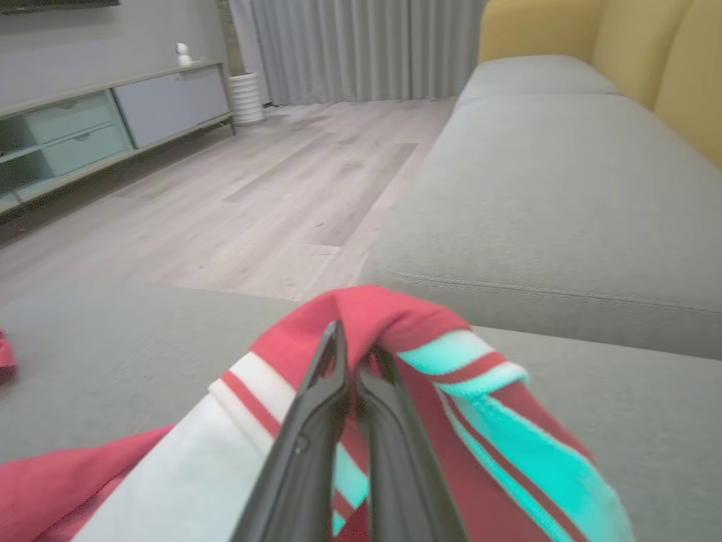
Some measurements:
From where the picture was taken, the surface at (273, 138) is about 2.657 m away.
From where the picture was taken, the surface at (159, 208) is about 1.730 m away.
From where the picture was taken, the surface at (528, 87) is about 1.333 m away.
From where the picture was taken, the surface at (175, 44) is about 2.651 m away.
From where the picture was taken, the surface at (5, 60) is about 1.712 m away.
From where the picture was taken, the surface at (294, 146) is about 2.416 m away.
